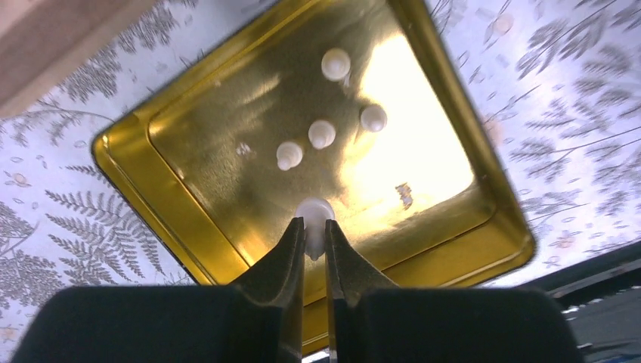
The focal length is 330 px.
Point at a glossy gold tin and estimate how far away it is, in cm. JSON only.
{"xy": [410, 181], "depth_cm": 20.6}
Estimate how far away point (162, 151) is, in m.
0.211
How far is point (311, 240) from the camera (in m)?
0.129
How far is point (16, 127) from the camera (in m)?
0.217
